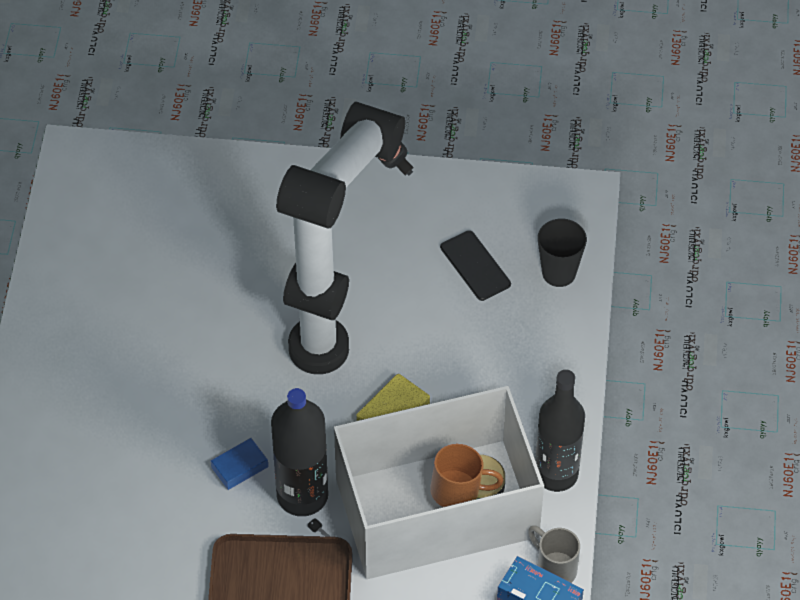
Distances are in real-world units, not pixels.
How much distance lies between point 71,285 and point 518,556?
98.2 centimetres

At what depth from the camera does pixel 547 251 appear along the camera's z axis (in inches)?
181.37

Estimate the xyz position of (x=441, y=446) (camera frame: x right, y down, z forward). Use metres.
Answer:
(0.071, 0.249, 4.378)

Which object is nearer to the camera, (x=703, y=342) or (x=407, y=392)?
(x=407, y=392)

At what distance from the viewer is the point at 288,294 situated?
434.9cm

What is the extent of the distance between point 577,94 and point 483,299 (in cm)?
133.3

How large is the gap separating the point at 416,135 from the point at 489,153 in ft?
0.556

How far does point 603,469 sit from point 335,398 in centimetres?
95.9

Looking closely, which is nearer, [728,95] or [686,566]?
[686,566]

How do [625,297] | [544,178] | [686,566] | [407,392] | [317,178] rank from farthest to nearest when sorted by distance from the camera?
[625,297] → [686,566] → [544,178] → [407,392] → [317,178]

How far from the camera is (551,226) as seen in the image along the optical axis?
4.565m

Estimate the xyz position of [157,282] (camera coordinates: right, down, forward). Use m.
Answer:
(-0.434, -0.031, 4.611)

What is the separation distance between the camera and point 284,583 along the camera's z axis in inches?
167.89

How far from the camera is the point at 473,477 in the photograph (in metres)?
4.318

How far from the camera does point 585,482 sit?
14.362ft

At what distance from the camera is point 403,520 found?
163.09 inches

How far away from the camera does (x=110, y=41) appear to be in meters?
5.895
